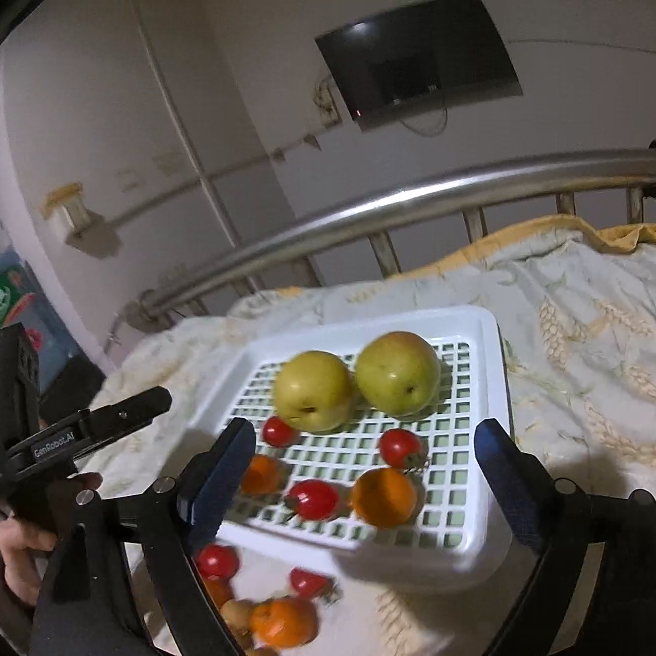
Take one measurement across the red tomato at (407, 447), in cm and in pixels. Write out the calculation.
Physical size ≈ 3.0 cm
Edge pixels: (379, 451), (423, 446)
Size in pixels = √((423 - 379)² + (451 - 446)²) = 44 px
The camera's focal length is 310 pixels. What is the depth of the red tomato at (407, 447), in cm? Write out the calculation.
Distance from the camera = focal length × physical size / size in pixels = 310 × 3.0 / 44 = 21.1 cm
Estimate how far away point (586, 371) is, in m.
0.208
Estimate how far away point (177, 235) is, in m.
0.841
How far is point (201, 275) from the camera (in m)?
0.538
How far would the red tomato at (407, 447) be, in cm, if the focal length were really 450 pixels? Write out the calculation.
Distance from the camera = focal length × physical size / size in pixels = 450 × 3.0 / 44 = 30.7 cm
